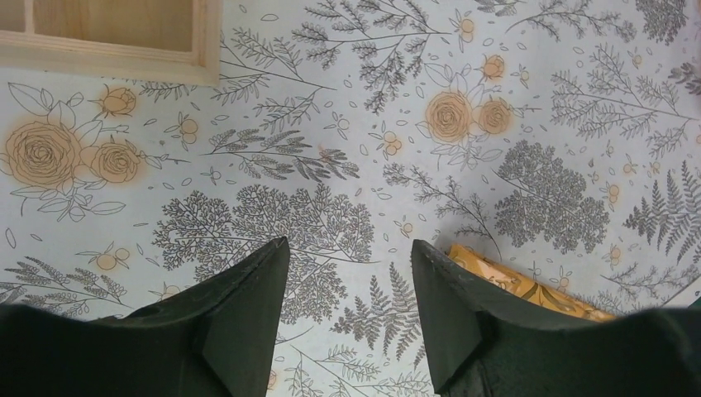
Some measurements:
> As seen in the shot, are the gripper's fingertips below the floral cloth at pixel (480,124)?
Yes.
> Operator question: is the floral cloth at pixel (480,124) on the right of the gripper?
Yes.
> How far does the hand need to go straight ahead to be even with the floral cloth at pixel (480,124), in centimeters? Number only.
15
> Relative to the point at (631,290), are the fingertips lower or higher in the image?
Higher.
